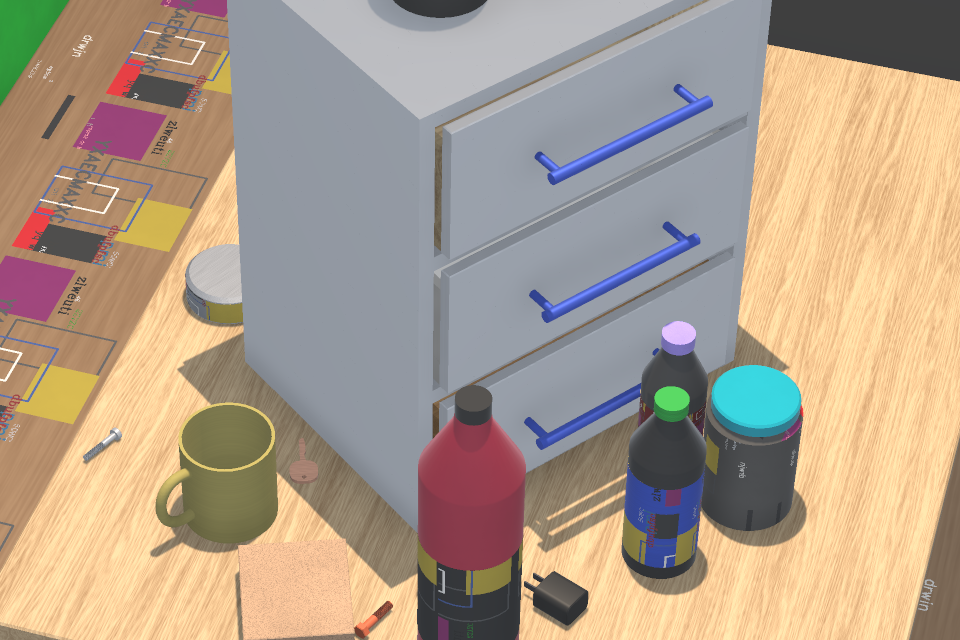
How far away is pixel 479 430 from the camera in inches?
93.83

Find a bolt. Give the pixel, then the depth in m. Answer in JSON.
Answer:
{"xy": [102, 444], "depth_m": 2.756}

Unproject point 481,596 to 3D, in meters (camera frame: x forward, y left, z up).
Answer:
(2.478, -0.001, -0.229)

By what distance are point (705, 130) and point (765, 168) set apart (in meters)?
0.48

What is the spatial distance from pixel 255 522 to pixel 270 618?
0.13 m

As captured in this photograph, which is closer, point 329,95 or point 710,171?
point 329,95

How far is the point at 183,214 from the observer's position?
3.97m

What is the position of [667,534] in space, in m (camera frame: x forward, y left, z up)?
(2.618, -0.164, -0.188)

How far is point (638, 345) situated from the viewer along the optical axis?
8.934ft

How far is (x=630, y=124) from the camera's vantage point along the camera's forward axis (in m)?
2.52

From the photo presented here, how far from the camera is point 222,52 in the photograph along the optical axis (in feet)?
13.85

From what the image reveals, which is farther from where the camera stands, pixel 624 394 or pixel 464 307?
pixel 624 394

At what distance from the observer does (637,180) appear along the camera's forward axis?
101.53 inches

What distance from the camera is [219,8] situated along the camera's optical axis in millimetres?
4296

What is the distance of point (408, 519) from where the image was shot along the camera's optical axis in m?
2.70

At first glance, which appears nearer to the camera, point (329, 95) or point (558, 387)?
point (329, 95)

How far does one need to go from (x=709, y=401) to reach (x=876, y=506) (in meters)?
0.20

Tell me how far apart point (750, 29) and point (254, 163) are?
45.4 centimetres
